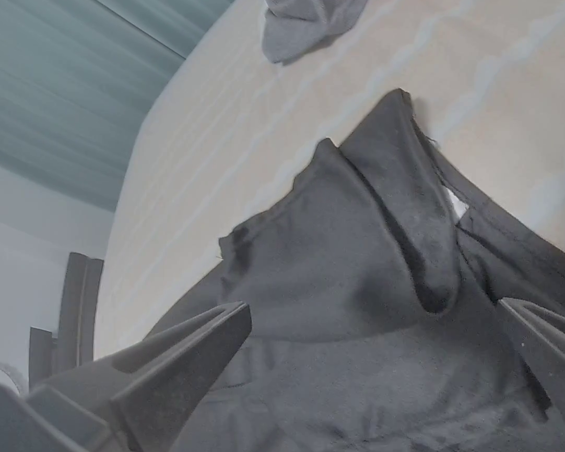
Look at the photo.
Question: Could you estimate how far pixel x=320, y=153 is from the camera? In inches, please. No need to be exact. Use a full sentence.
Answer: Pixel x=320, y=153 has a depth from the camera of 8 in.

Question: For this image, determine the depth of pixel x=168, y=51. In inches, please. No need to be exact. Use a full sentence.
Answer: Pixel x=168, y=51 has a depth from the camera of 50 in.

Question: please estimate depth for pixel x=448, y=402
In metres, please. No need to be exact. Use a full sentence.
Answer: In this image, the depth of pixel x=448, y=402 is roughly 0.10 m.

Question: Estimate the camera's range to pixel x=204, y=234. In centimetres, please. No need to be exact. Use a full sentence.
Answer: The range from the camera to pixel x=204, y=234 is 34 cm.

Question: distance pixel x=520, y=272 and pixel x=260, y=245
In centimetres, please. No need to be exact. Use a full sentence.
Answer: The distance of pixel x=520, y=272 from pixel x=260, y=245 is about 19 cm.

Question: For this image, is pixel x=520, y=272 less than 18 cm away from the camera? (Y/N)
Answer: Y.

